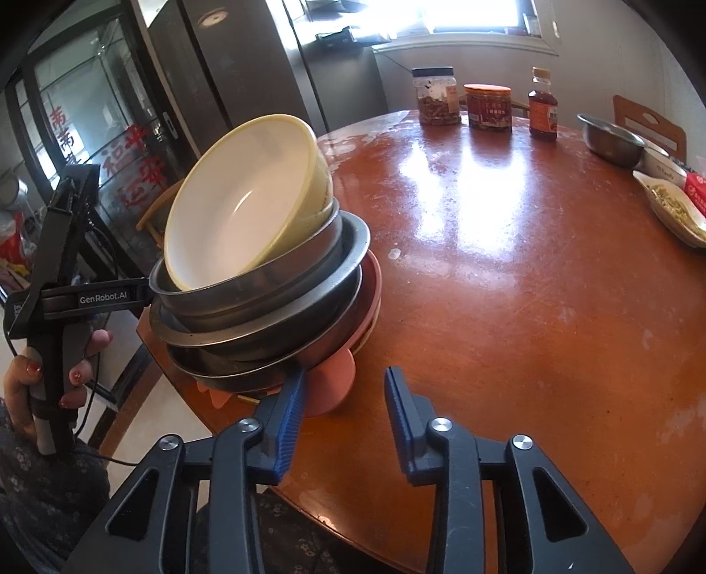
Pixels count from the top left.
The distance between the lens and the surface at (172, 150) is 122.1 cm.
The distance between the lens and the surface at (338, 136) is 55.3 cm.
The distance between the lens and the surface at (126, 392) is 120.2 cm.
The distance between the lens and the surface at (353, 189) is 33.2 cm.
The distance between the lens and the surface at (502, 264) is 19.1 cm.
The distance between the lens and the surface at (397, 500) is 10.9 cm.
